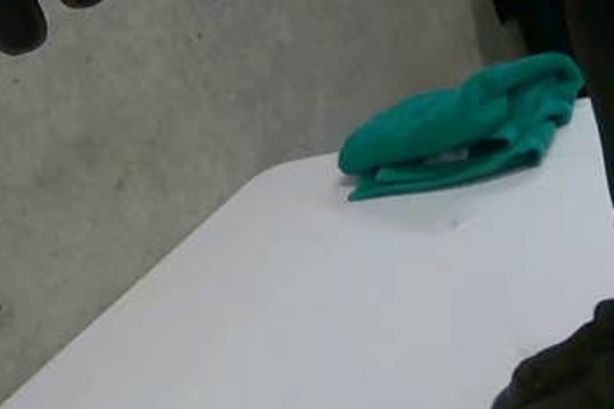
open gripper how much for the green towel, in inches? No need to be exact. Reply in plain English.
Probably around 3 inches.
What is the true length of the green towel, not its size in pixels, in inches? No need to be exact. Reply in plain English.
10 inches end to end.
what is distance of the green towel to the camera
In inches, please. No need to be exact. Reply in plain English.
Maybe 25 inches.
